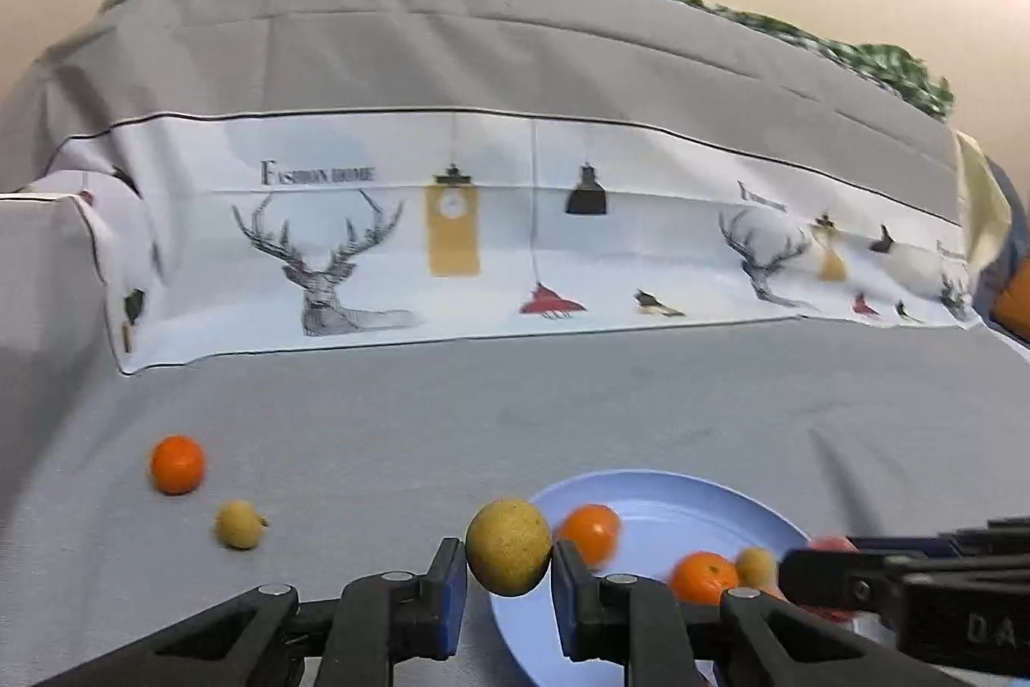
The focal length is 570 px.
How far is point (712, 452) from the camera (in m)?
0.424
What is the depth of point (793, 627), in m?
0.082
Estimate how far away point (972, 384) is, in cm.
64.3
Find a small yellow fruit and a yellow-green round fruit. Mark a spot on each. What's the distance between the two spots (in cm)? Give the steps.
Small yellow fruit: pixel (240, 527), depth ≈ 27.7 cm
Yellow-green round fruit: pixel (509, 541), depth ≈ 14.2 cm
Difference in the image plane ≈ 15.0 cm
Depth difference = 27.7 − 14.2 = 13.5 cm
Total distance = √(difference in the image plane² + depth difference²) = √(15.0² + 13.5²) = 20.2 cm
